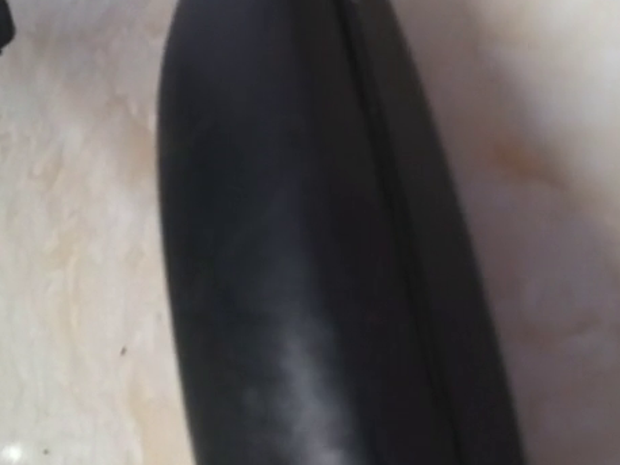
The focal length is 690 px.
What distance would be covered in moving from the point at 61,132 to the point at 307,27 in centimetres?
18.3

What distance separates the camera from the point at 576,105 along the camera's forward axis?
115 millimetres

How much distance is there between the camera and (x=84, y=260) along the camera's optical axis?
23.3cm

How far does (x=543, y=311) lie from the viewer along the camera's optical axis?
0.375 ft

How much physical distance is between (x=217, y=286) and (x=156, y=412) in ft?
0.329

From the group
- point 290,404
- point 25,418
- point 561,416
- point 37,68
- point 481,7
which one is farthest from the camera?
point 37,68

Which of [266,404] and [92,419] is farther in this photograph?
[92,419]

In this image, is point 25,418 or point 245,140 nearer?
point 245,140

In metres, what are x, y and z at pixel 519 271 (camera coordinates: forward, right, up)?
(0.119, 0.037, -0.007)

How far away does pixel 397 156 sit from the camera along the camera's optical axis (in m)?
0.099

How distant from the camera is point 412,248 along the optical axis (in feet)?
0.301

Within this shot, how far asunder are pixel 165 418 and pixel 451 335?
11.9 cm

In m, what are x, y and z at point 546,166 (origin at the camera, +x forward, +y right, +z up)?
(0.118, 0.042, 0.012)

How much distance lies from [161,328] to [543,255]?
11.6 centimetres

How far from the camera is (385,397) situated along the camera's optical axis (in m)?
0.081

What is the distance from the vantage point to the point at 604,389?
105 mm

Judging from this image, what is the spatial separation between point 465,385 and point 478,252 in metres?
0.041

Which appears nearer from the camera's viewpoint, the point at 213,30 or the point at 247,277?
the point at 247,277

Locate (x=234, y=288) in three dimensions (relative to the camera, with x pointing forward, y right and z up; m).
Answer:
(0.101, -0.011, -0.008)

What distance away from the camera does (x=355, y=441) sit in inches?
3.17

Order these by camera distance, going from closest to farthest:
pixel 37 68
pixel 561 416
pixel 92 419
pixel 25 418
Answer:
pixel 561 416
pixel 92 419
pixel 25 418
pixel 37 68

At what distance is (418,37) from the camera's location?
0.142 m

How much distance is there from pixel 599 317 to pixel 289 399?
2.14 inches
